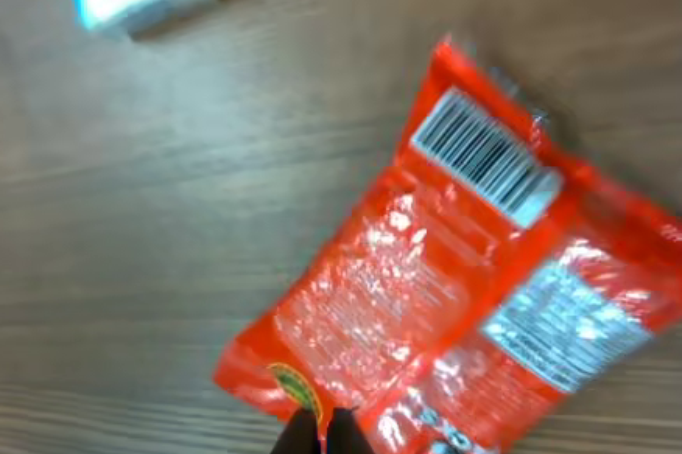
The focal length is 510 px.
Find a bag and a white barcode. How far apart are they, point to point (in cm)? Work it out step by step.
Bag: at (502, 271), depth ≈ 15.4 cm
White barcode: at (460, 137), depth ≈ 15.3 cm
Offset in the image plane ≈ 4.3 cm
Depth offset = 15.4 - 15.3 = 0.1 cm
Straight-line distance = sqrt(offset in the image plane^2 + depth offset^2) = sqrt(4.3^2 + 0.1^2) = 4.3 cm
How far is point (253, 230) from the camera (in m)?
0.217
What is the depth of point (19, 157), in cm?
26.1
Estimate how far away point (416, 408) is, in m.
0.174
